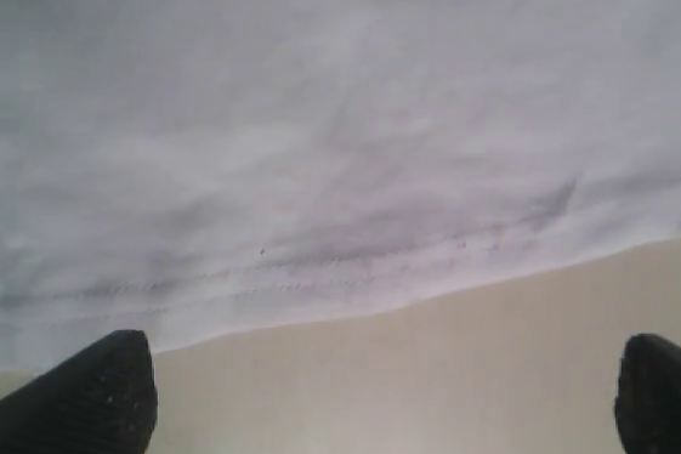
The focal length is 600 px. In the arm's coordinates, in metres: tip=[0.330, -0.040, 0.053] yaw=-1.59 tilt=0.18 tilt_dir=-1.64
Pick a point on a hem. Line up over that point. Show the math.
Hem: at (304, 287)
Going straight down, the gripper lands at: (340, 228)
Gap right in the picture ≈ -0.012 m
Gap up in the picture ≈ -0.019 m
Picture right, in the arm's axes = (cos(yaw), sin(yaw)) = (cos(-1.59), sin(-1.59)) = (-0.019, -1.000)
Picture up, in the arm's axes = (-sin(yaw), cos(yaw)) = (1.000, -0.019)
Move = gap right * picture right + gap up * picture up = -0.012 * (-0.019, -1.000) + (-0.019) * (1.000, -0.019) = (-0.019, 0.012) m
Target = tip + move = (0.330, -0.040) + (-0.019, 0.012) = (0.311, -0.028) m
Length of the move = sqrt((-0.019)^2 + 0.012^2) = 0.022 m
Lined up already (within 0.02 m)? 0.022 >= 0.02, so no
